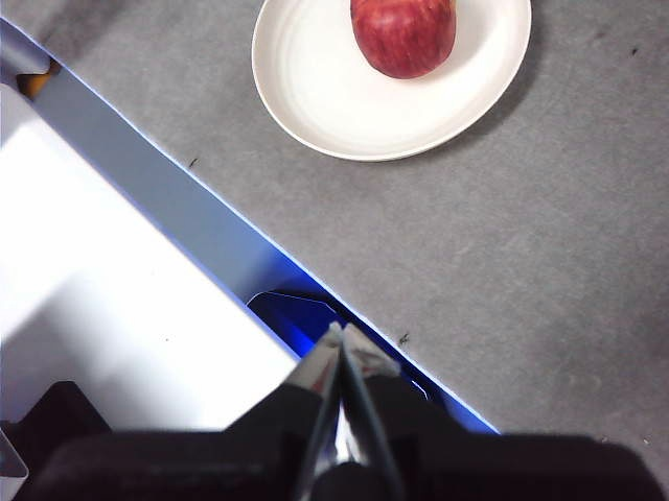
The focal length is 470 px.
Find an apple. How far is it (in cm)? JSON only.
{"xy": [402, 34], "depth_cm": 29.6}
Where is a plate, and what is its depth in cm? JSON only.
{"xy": [335, 94], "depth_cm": 36.4}
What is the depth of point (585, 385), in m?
0.280
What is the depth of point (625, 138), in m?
0.306
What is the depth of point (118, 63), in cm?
42.5
